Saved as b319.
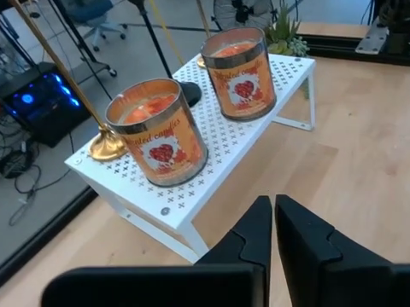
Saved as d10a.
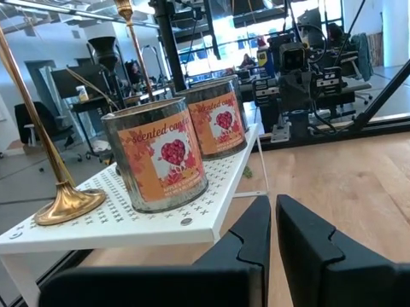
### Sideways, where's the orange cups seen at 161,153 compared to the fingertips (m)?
My estimate is 0.078 m left.

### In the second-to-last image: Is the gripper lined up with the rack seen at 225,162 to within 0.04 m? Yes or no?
No.

